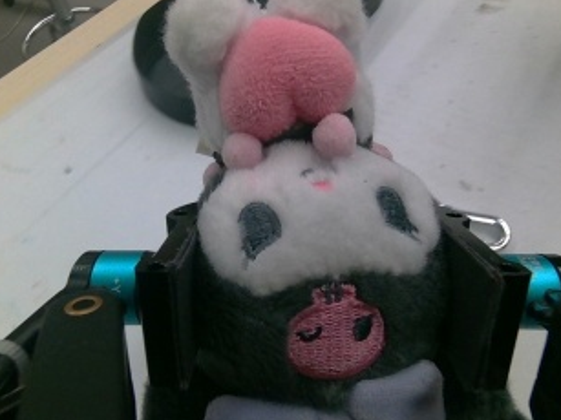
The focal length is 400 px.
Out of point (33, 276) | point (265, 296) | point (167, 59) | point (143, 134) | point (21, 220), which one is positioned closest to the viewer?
point (265, 296)

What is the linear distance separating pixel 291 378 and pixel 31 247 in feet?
0.824

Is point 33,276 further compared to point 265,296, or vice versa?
point 33,276

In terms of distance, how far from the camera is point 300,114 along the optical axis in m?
0.072

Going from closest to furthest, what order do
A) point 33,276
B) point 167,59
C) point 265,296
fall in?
1. point 265,296
2. point 33,276
3. point 167,59

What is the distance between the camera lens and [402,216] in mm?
68

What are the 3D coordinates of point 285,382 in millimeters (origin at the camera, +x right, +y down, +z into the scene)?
(1, 28, 65)

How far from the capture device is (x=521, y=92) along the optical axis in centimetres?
32.5

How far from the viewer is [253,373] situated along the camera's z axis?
66mm

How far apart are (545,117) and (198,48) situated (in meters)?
0.327

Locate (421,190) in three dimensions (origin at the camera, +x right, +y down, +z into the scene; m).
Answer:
(0.026, -0.004, 0.074)

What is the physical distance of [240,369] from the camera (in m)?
0.066

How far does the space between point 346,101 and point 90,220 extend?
24.0 centimetres

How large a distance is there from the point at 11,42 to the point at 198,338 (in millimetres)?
1807

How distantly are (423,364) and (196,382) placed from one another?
43 mm

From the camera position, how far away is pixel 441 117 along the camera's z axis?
1.017ft

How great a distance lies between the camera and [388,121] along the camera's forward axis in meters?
0.309

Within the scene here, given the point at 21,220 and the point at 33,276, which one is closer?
the point at 33,276

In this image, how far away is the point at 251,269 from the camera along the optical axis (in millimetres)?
63

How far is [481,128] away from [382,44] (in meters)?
0.120

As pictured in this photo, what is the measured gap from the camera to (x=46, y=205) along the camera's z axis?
27.2cm

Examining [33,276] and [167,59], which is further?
[167,59]

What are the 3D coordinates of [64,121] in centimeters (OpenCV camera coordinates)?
(-17.3, -7.1, 31.5)
